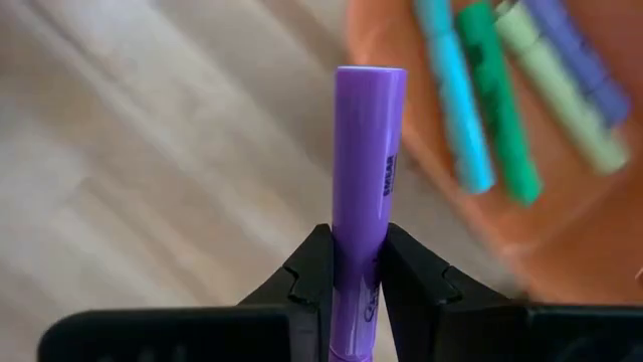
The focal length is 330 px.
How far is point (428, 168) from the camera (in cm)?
20.2
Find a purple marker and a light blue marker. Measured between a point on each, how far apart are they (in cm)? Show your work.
Purple marker: pixel (369, 85), depth: about 7.3 cm
Light blue marker: pixel (474, 170), depth: about 18.7 cm
Gap in the image plane: about 7.7 cm
Depth gap = 18.7 - 7.3 = 11.4 cm
Total distance = sqrt(gap in the image plane^2 + depth gap^2) = sqrt(7.7^2 + 11.4^2) = 13.8 cm
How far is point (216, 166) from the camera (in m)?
0.194
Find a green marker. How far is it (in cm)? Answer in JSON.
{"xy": [474, 19], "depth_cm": 18.0}
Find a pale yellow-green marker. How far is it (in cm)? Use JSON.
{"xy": [601, 147], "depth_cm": 19.8}
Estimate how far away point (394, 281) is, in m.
0.082
